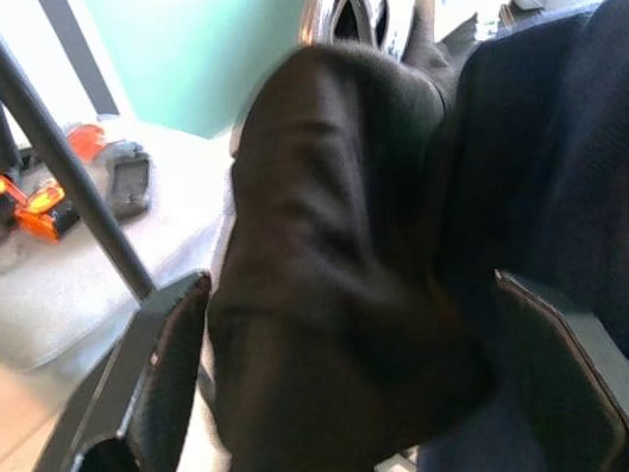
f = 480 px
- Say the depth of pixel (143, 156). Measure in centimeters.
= 92.0
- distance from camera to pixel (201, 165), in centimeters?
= 91.1
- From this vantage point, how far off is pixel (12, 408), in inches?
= 38.5
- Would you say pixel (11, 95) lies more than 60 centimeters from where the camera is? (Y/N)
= N
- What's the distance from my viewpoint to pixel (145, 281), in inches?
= 15.5
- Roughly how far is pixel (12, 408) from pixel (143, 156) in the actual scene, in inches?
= 22.7
